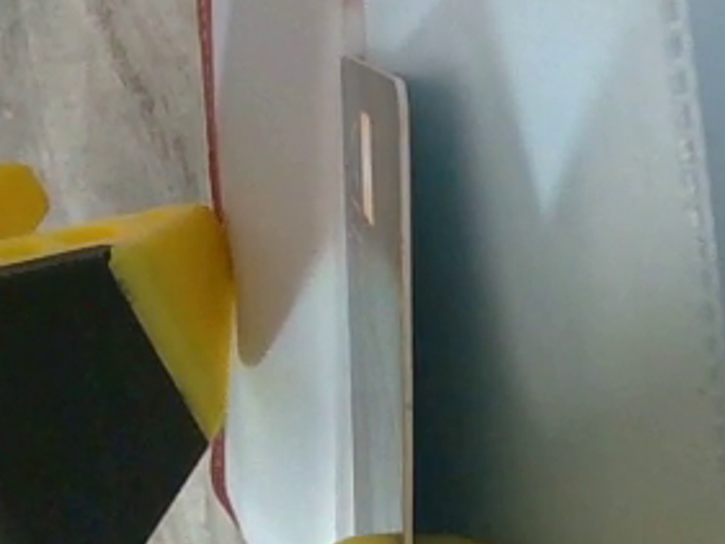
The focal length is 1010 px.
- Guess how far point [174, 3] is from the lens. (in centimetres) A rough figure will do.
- Approx. 22 centimetres.
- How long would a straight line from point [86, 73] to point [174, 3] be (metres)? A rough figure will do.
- Approx. 0.10 metres.
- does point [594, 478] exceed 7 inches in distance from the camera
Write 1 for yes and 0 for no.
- 0
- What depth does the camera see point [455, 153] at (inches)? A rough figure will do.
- Approx. 4 inches.
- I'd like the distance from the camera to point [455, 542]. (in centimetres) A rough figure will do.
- Approx. 9 centimetres.
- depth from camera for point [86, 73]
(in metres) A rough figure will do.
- Approx. 0.31 metres.
